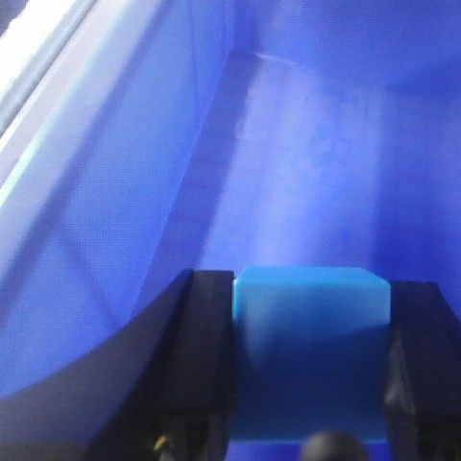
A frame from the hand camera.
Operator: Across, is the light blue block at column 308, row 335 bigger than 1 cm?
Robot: yes
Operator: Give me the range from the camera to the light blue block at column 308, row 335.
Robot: 9.8 cm
